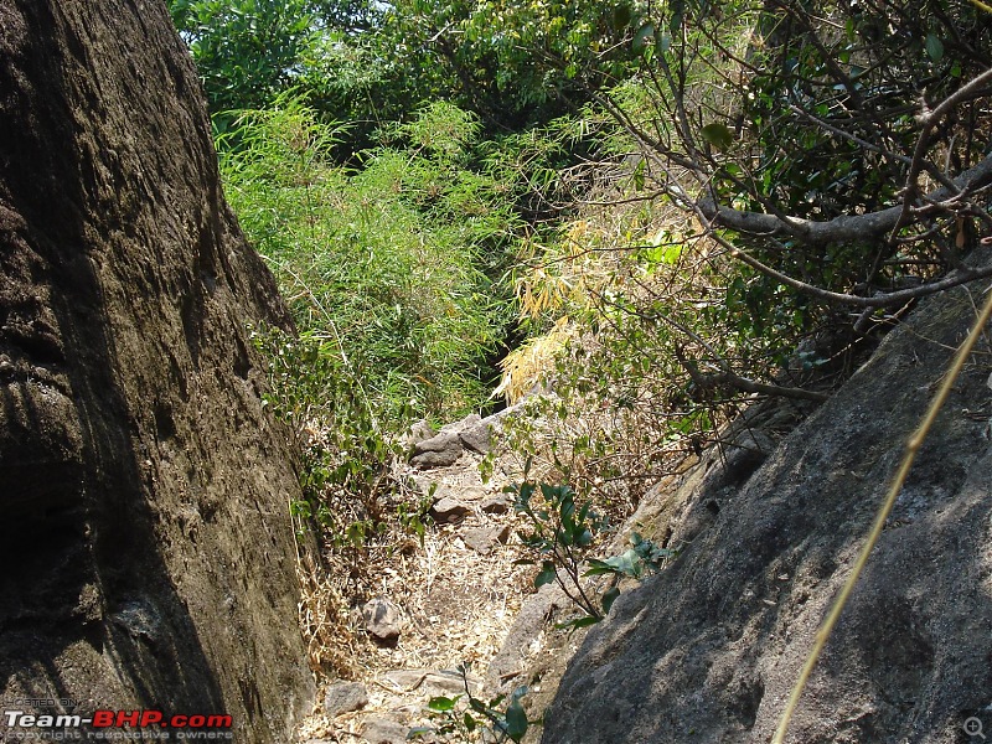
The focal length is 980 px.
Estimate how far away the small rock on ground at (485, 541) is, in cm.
535.9
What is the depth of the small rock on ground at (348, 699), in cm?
392.6
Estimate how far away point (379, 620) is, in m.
4.594
